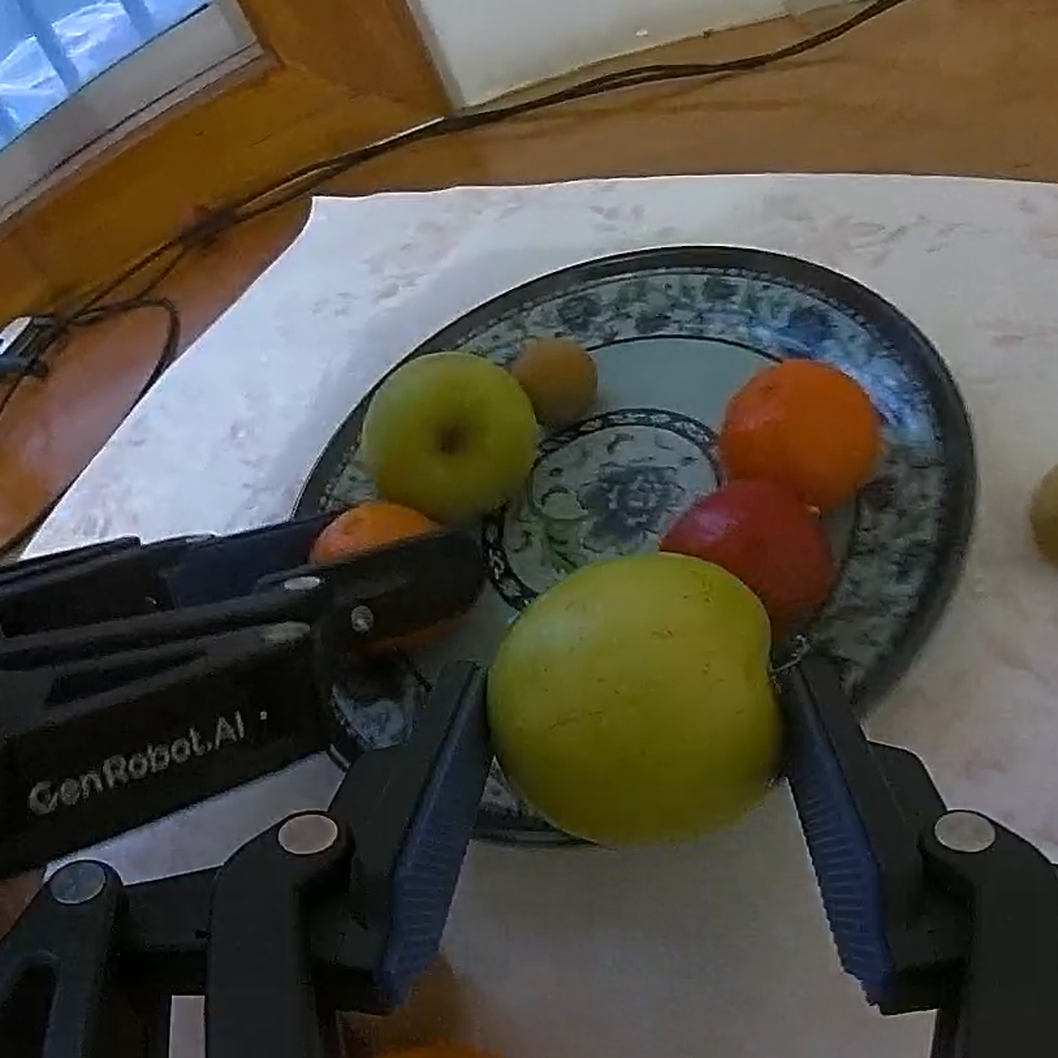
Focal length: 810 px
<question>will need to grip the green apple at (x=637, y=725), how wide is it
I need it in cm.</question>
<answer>~4.0 centimetres</answer>
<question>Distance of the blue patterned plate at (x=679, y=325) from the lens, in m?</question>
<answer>~0.234 metres</answer>
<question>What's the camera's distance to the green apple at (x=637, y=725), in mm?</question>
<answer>~100 millimetres</answer>
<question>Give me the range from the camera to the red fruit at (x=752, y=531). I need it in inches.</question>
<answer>~5.7 inches</answer>
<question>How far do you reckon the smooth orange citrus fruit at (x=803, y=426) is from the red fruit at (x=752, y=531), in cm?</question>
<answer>~2.9 centimetres</answer>
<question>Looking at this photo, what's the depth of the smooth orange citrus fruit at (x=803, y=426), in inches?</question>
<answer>~6.4 inches</answer>
